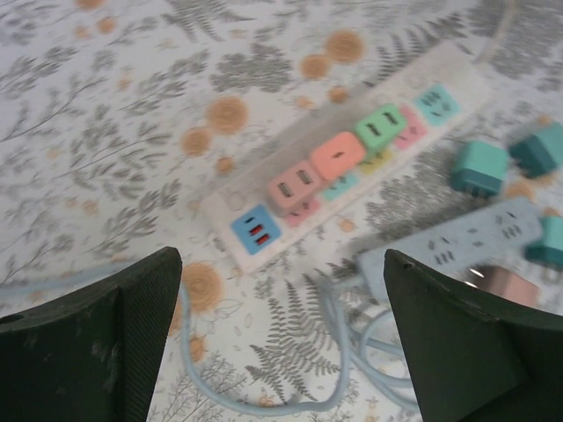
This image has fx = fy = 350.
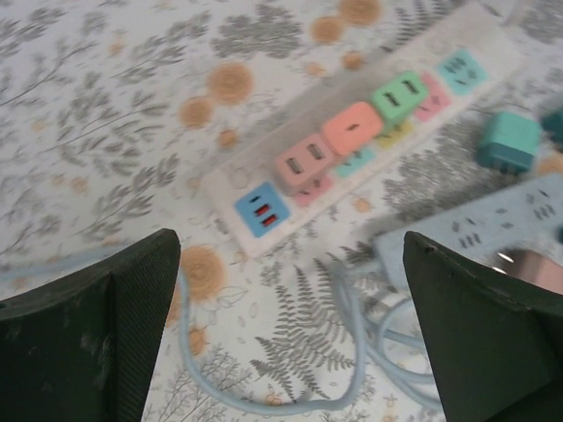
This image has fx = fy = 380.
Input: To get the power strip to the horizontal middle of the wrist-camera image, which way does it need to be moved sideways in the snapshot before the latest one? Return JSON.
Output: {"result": "left"}
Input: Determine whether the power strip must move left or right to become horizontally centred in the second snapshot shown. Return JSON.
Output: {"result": "left"}
